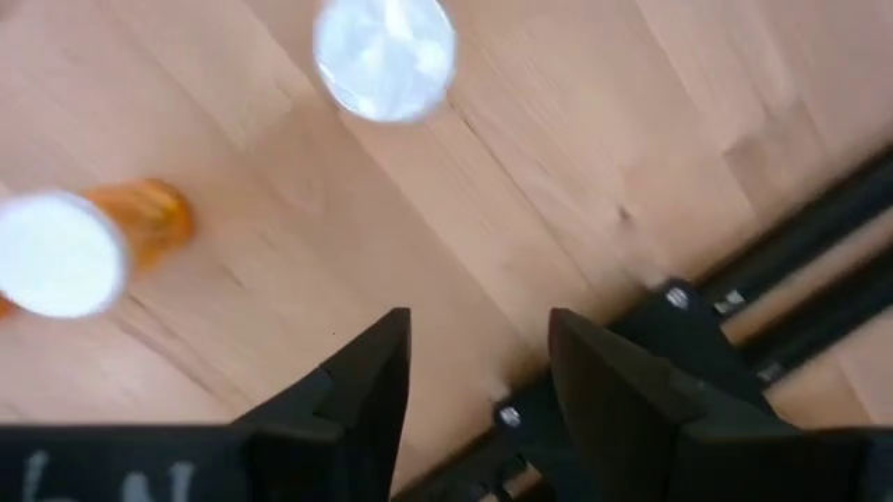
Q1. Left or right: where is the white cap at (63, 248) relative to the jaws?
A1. Left.

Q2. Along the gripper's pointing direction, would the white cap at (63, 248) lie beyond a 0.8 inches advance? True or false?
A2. True.

